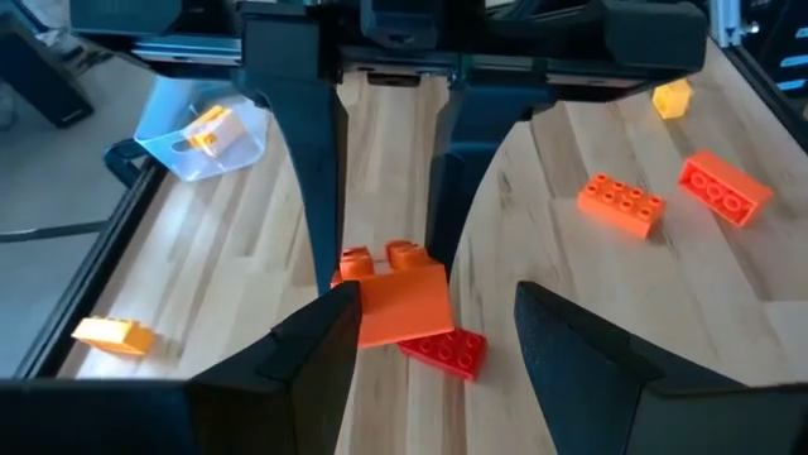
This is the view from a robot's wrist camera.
1. Project the centers of the orange block at 612,201 and the yellow block at 116,335 onto the image's horizontal axis. Which end of the resulting interval, left or right, comes from the orange block at 612,201?
Right
2. Suppose a depth sensor's output is colored so far things are bright and near things are dark. Which of the orange brick at 405,295 or the red block at 450,351 shows up brighter?
The red block
3. After a horizontal flip of the picture, would the yellow block at 116,335 sit further to the left or right than the orange brick at 405,295?
Right
4. Does the orange block at 612,201 come after or before the image centre in a right-to-left scan?
Before
5. Does the yellow block at 116,335 fall short of being as far from the camera as the orange brick at 405,295?
No
